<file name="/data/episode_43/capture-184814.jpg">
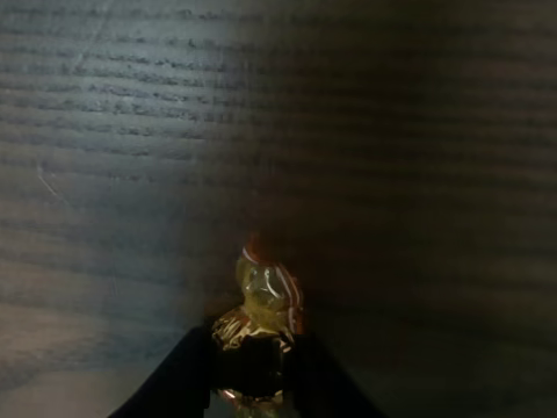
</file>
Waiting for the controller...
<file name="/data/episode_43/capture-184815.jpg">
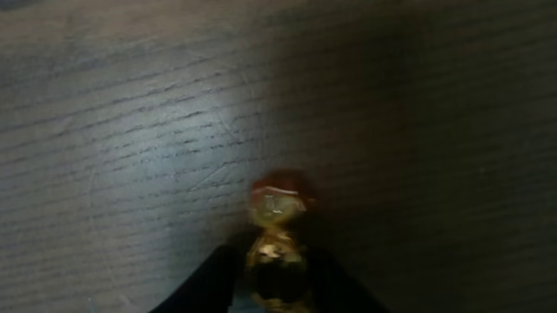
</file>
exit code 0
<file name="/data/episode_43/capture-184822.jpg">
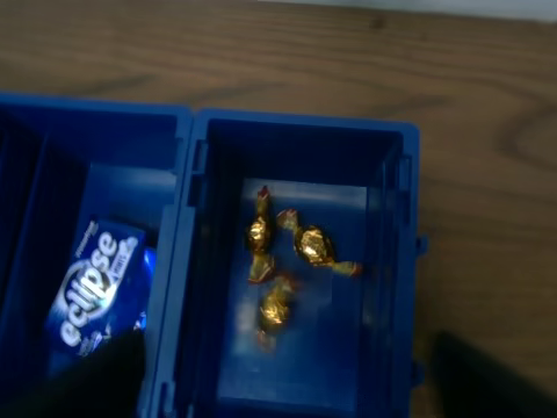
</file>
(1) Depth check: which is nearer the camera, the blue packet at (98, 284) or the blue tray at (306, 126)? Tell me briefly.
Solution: It looks like the blue tray is nearer.
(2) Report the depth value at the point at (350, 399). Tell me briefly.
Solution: It's 0.213 metres away.
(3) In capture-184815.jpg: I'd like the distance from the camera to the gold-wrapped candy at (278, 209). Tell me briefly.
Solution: 0.086 metres, roughly.
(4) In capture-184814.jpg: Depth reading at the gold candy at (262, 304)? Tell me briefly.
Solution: Its depth is about 0.086 metres.
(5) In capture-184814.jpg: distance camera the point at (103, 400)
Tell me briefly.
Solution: 0.103 metres, roughly.
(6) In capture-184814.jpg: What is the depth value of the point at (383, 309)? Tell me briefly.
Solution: Roughly 0.097 metres from the viewpoint.
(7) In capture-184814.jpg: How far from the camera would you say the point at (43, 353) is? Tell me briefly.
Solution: Maybe 0.099 metres.
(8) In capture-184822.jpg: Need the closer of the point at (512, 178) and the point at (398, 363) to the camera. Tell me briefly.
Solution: The point at (398, 363) is in front.
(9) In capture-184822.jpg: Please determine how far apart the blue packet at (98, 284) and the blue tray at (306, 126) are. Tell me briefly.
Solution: Roughly 0.141 metres in a straight line.
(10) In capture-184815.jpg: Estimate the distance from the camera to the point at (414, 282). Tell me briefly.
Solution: It's 0.101 metres away.
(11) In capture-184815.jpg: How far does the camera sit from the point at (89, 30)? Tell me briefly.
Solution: That's 0.088 metres.
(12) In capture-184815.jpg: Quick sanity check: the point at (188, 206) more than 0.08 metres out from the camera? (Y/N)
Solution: Y.
